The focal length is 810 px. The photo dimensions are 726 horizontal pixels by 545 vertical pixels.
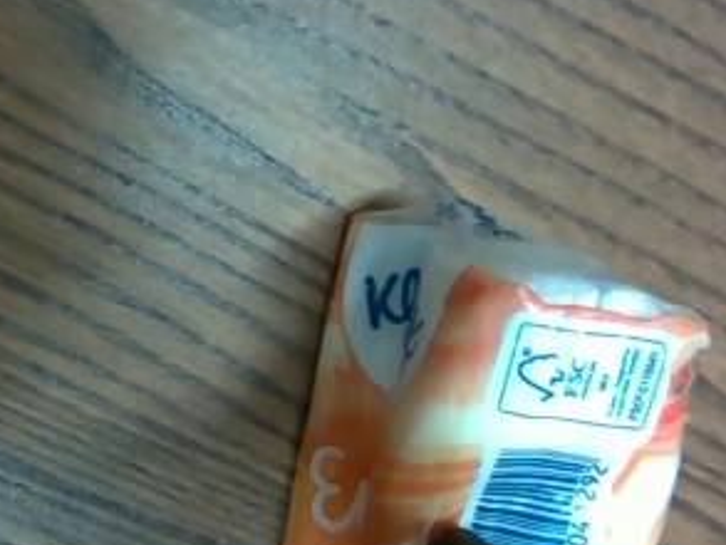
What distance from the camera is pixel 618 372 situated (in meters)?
0.098

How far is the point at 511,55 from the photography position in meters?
0.137

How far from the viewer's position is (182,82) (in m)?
0.117

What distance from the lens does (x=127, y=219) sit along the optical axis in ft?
0.384

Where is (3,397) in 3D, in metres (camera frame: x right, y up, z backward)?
(-0.054, -0.019, -0.114)

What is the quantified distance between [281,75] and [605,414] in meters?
0.066

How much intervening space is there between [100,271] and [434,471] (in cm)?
5.7

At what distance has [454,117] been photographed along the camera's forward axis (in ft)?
0.443

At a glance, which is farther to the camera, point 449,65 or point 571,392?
point 449,65

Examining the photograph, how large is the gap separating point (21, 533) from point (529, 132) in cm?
10.5

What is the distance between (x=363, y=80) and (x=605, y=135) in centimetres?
4.5

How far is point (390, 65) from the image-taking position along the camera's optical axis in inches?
5.10

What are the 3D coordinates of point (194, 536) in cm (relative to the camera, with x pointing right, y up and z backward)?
(-2.8, -4.3, -13.0)

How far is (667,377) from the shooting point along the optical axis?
0.102 metres

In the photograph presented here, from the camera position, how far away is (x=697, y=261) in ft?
0.518

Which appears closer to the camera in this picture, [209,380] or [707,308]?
[209,380]

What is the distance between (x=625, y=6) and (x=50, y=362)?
111mm

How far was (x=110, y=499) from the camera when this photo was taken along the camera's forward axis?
0.123m

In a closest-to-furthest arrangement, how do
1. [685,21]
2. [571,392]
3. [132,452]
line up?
[571,392], [132,452], [685,21]

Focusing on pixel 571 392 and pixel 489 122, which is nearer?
pixel 571 392

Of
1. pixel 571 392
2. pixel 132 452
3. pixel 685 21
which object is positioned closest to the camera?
pixel 571 392

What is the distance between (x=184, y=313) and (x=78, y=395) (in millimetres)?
21

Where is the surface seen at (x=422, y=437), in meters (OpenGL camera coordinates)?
(0.006, -0.019, -0.097)
